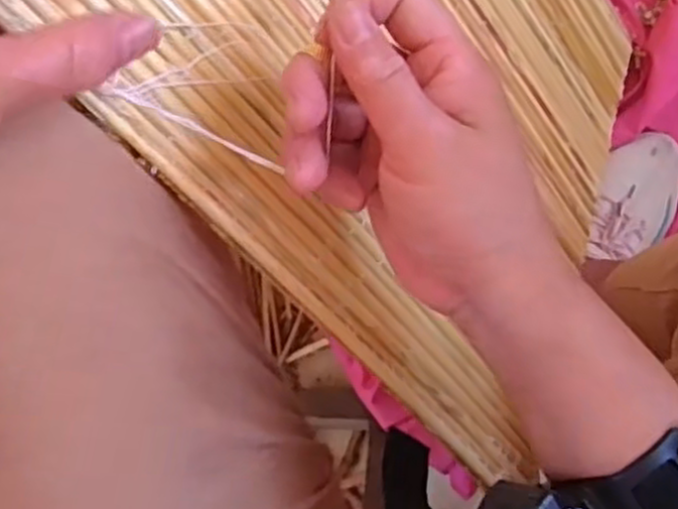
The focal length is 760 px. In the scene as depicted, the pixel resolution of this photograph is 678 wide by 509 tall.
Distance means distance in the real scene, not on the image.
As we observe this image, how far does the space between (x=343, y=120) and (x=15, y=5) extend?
0.113 meters

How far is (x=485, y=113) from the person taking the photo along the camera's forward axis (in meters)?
0.259

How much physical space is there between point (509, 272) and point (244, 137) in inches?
5.04

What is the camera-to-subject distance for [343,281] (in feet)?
1.169

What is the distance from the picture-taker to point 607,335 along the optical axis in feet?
0.906

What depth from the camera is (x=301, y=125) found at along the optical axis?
0.861 ft

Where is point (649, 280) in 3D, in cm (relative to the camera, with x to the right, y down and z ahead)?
(18.4, 1.6, 43.2)

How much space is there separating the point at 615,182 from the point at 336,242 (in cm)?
36.3

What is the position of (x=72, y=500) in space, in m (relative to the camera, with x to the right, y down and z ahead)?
(-0.088, 0.083, 0.299)

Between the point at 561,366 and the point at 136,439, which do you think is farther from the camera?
the point at 136,439

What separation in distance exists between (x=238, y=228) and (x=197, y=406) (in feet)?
0.233

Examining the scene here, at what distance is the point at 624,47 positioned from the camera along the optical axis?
0.617 meters

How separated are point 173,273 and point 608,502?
0.181 metres

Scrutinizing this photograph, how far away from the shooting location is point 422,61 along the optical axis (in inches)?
10.69

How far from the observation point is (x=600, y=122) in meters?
0.570

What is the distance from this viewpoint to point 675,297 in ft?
1.318

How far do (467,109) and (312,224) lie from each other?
0.361 ft

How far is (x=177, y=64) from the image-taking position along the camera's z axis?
1.008ft

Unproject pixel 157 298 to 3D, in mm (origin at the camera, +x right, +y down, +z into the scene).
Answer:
(-62, 15, 297)
